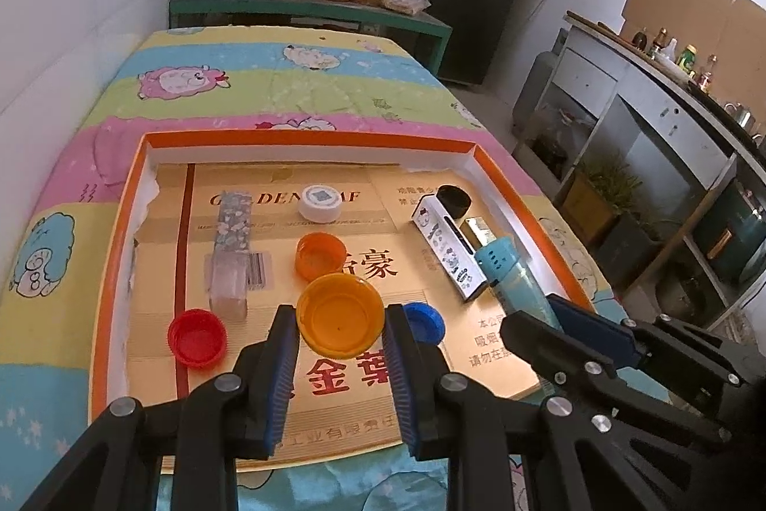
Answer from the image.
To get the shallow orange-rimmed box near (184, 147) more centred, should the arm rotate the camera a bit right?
No
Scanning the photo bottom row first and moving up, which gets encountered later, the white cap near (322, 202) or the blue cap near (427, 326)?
The white cap
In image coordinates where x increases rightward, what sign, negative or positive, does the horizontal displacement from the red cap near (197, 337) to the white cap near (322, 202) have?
Positive
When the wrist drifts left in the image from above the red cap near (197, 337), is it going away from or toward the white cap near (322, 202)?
Away from
